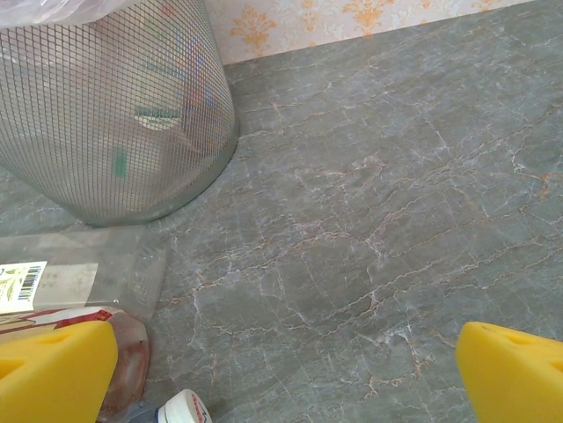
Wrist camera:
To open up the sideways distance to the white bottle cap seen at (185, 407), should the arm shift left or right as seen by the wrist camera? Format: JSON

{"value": "right"}

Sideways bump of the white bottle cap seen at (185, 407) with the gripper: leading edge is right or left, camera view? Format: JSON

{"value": "left"}

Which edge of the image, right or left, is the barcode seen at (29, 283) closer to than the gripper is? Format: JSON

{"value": "left"}

